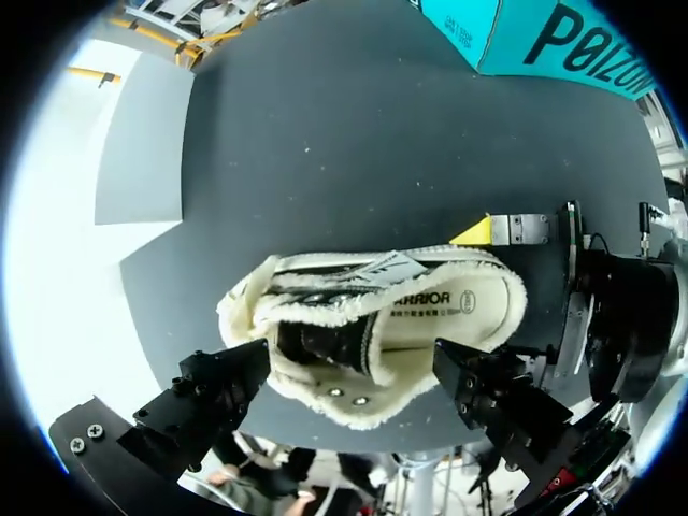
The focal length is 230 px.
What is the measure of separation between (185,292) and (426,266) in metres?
0.319

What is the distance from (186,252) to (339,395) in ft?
0.902

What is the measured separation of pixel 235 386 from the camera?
69 mm

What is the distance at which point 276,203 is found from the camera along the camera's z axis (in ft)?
0.690

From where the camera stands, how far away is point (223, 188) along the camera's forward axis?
22.6 cm

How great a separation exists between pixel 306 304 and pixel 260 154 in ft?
0.603

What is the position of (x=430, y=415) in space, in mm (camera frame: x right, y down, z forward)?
(88, 166, 197)

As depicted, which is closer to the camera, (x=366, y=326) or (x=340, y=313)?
(x=340, y=313)

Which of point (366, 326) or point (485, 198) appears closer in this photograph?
point (366, 326)

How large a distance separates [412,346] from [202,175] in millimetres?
306

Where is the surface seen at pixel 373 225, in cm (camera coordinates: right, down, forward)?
(2.0, -3.3, 19.0)

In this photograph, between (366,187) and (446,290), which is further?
(366,187)

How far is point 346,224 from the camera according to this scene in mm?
196

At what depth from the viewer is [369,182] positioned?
0.186 m

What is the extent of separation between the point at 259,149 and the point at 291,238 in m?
0.106

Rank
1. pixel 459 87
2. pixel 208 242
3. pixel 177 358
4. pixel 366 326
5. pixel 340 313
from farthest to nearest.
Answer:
pixel 177 358 > pixel 208 242 > pixel 459 87 > pixel 366 326 > pixel 340 313

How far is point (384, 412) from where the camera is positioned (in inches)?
4.05

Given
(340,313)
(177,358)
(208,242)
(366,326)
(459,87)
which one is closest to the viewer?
(340,313)

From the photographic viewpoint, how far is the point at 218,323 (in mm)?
254

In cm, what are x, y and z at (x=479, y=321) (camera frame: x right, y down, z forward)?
(9.7, 4.3, 14.6)

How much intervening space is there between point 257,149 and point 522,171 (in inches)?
10.42

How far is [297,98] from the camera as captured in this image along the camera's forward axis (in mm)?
190

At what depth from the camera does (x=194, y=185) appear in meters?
0.238
